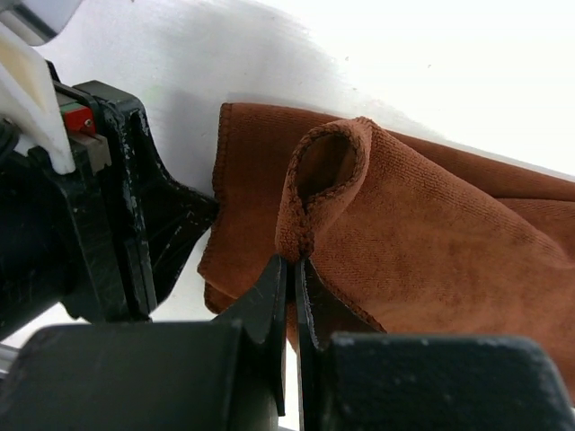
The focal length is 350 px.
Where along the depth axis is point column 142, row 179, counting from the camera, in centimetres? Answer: 13.1 centimetres
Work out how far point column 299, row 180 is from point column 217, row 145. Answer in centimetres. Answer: 7.4 centimetres
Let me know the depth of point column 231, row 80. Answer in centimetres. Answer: 19.8 centimetres
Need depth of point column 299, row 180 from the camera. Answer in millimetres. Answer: 147 millimetres
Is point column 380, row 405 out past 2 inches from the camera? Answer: no
